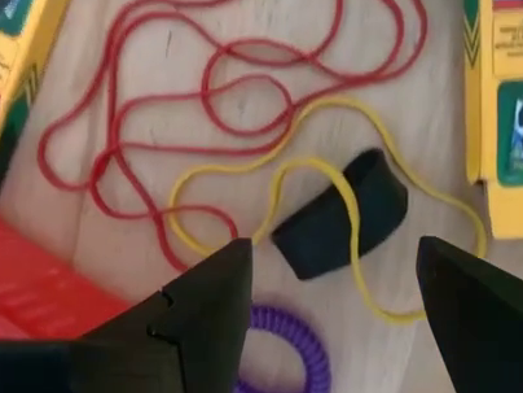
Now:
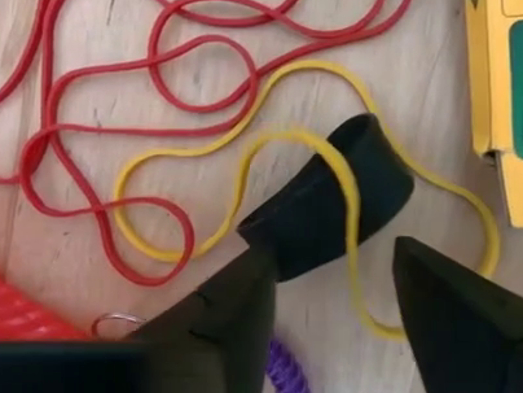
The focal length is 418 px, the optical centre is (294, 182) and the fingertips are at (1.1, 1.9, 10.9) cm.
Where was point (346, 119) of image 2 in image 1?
[360, 152]
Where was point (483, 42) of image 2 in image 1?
[477, 95]
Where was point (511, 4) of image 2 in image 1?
[500, 68]
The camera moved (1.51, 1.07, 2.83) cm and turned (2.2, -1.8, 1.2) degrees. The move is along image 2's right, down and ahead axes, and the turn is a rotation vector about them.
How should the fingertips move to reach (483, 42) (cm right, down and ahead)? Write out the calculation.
In image 1: (477, 95)
Lens distortion: small
Corrected for the turn = (477, 95) rotated by (-2.2, 1.8, -1.2) degrees = (490, 107)
Disparity in y = 107 − 42 = 65 px
Pixels from centre = 107 − 182 = -75 px
Depth = (focal length × move down − pixels from centre × move ahead) / disparity = (418 × 1.07 − (-75) × 2.83) / 65 = (447.26 − (-212.25)) / 65 = 659.51 / 65 = 10.1 cm
Right of the camera = (x − centre x) × depth / focal length = (483 − 294) × 10.1 / 418 = 4.6 cm
Down from the camera = (y − centre y) × depth / focal length = (42 − 182) × 10.1 / 418 = -3.4 cm
From the fingertips = (right, down, depth) − fingertips = (4.6, -3.4, 10.1) − (1.1, 1.9, 10.9) = (3.5, -5.3, -0.8) cm
Between the fingers? no
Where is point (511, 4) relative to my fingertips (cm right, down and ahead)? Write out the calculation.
In image 1: (500, 68)
Lens distortion: small
Corrected for the turn = (500, 68) rotated by (-2.2, 1.8, -1.2) degrees = (512, 79)
Disparity in y = 79 − 4 = 75 px
Pixels from centre = 79 − 182 = -103 px
Depth = (focal length × move down − pixels from centre × move ahead) / disparity = (418 × 1.07 − (-103) × 2.83) / 75 = (447.26 − (-291.49)) / 75 = 738.75 / 75 = 9.8 cm
Right of the camera = (x − centre x) × depth / focal length = (511 − 294) × 9.8 / 418 = 5.1 cm
Down from the camera = (y − centre y) × depth / focal length = (4 − 182) × 9.8 / 418 = -4.2 cm
From the fingertips = (right, down, depth) − fingertips = (5.1, -4.2, 9.8) − (1.1, 1.9, 10.9) = (4.0, -6.1, -1.1) cm
Between the fingers? no
